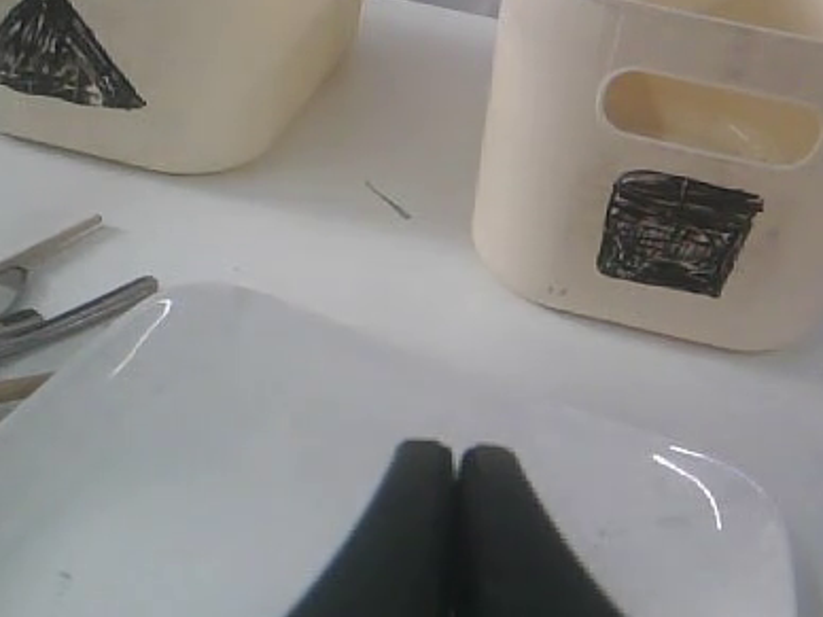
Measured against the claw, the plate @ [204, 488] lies left.
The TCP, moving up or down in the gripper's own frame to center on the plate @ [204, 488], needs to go 13.0 cm down.
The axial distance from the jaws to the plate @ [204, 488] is 20.0 cm.
